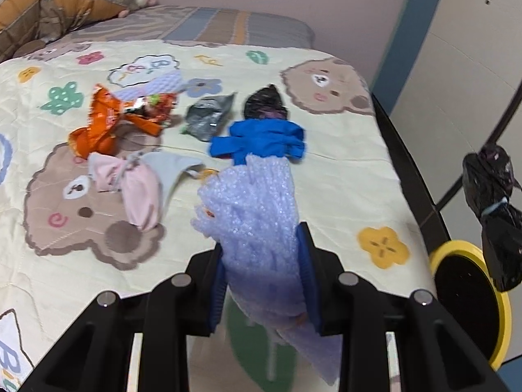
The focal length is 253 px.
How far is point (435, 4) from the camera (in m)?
0.934
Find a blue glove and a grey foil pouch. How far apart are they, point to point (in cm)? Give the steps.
Blue glove: pixel (262, 139), depth ≈ 29.5 cm
Grey foil pouch: pixel (206, 115), depth ≈ 32.2 cm
Offset in the image plane ≈ 8.2 cm
Depth offset = 32.2 − 29.5 = 2.7 cm
Straight-line distance = √(offset in the image plane² + depth offset²) = √(8.2² + 2.7²) = 8.6 cm
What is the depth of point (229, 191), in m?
0.106
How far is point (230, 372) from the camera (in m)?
0.140
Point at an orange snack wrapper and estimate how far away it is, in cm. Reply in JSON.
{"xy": [106, 121], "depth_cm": 27.4}
